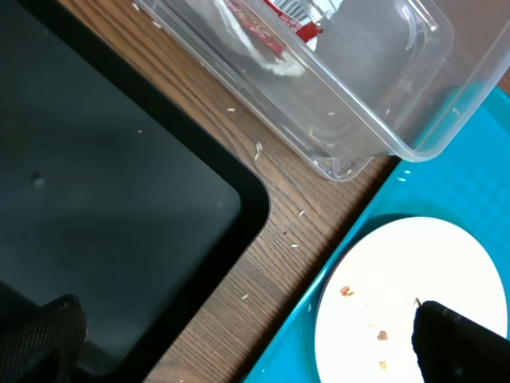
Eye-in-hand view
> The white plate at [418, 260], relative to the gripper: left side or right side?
Right.
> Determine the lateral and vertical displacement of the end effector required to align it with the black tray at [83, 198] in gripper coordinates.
Left 116 mm, down 37 mm.
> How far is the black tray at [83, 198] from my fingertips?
Approx. 187 mm.
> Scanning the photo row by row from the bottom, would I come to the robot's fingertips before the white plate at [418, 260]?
Yes.
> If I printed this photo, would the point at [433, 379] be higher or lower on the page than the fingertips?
Lower.
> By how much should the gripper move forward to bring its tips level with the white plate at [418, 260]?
Approx. 172 mm.
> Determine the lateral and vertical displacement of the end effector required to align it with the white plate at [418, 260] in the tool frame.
Right 146 mm, down 112 mm.
